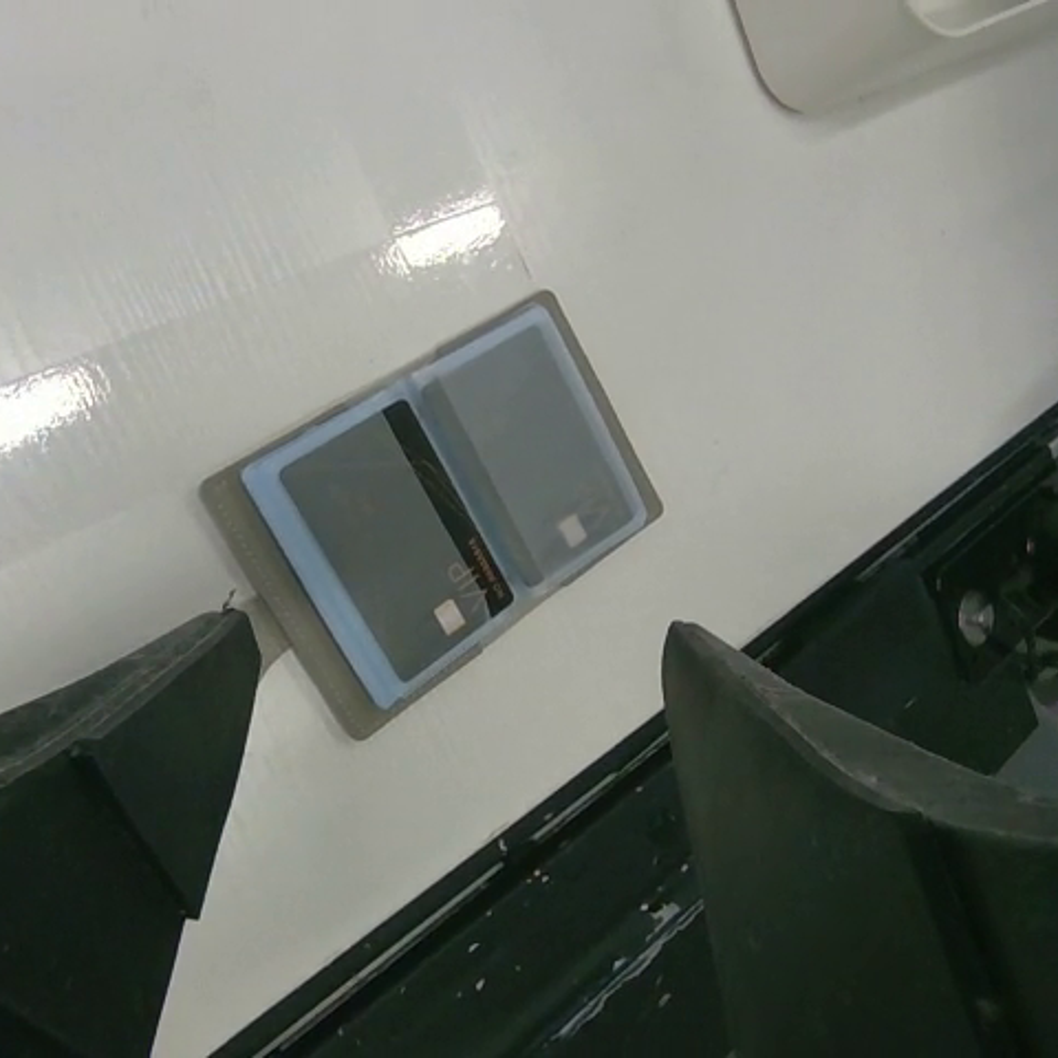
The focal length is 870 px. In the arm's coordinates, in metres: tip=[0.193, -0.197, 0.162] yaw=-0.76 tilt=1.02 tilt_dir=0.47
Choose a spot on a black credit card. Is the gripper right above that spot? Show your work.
Black credit card: pixel (378, 501)
Spot straight below the gripper: (256, 603)
Offset right in the picture ≈ 0.039 m
Offset up in the picture ≈ 0.034 m
Picture right, in the arm's axes = (cos(yaw), sin(yaw)) = (cos(-0.76), sin(-0.76)) = (0.725, -0.689)
Picture up, in the arm's axes = (-sin(yaw), cos(yaw)) = (0.689, 0.725)
Move = offset right · picture right + offset up · picture up = 0.039 · (0.725, -0.689) + 0.034 · (0.689, 0.725) = (0.052, -0.002) m
Goal = tip + move = (0.193, -0.197) + (0.052, -0.002) = (0.245, -0.199) m
Distance to move = √(0.052² + (-0.002)²) = 0.052 m
Lined up (within 0.02 m)? 0.052 ≥ 0.02, so no
